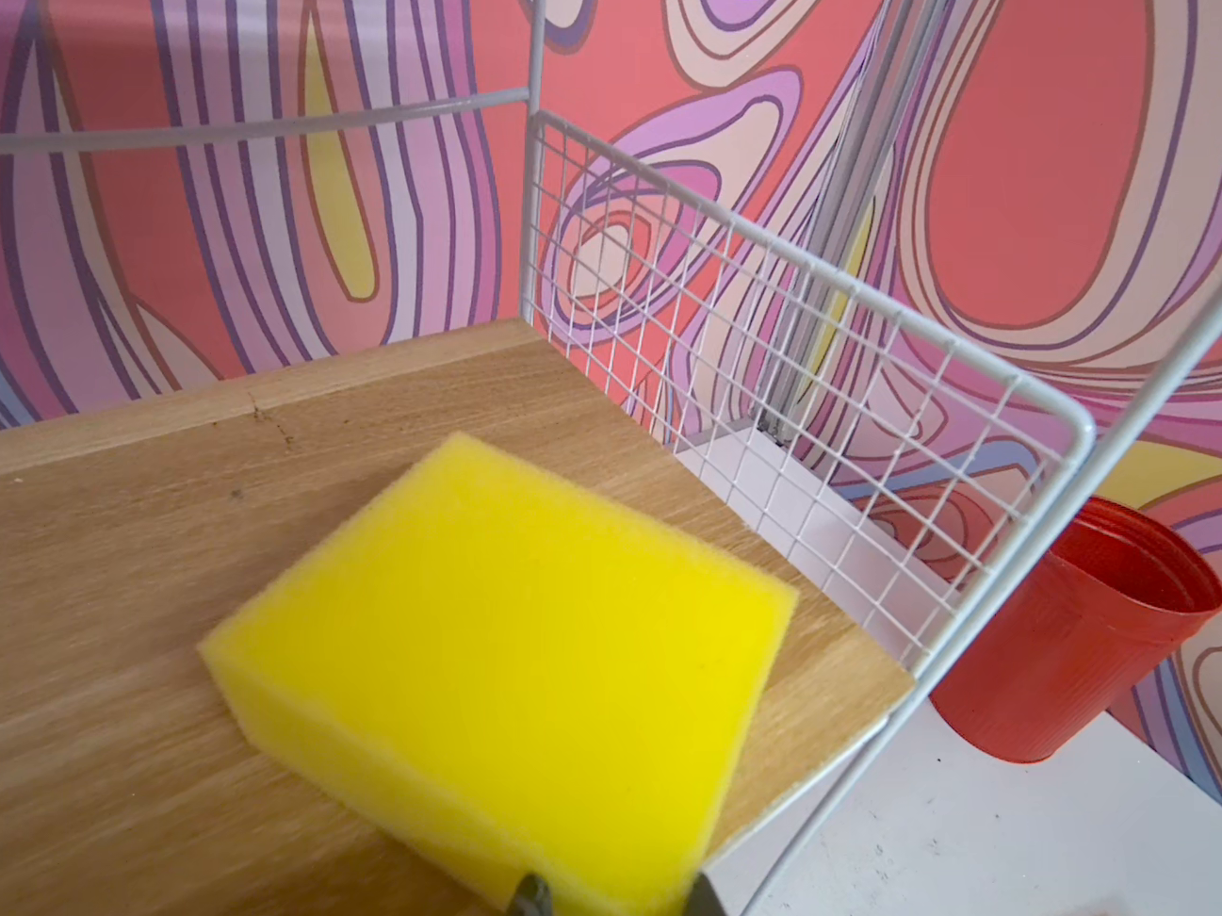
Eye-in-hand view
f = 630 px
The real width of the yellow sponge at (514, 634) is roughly 8.6 centimeters.
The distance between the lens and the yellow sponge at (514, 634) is 11.3 centimeters.
